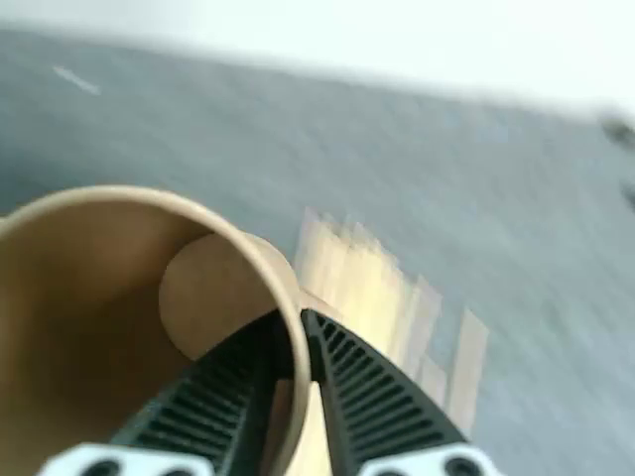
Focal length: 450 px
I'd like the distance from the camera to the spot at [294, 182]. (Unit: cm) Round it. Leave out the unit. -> 41
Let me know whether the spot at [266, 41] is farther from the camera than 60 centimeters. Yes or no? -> No.
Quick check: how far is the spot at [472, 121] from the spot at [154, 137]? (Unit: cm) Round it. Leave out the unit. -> 32
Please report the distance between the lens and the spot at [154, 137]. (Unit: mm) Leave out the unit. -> 403
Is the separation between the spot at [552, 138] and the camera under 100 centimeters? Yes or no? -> Yes.
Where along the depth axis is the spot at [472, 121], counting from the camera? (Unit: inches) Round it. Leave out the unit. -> 19
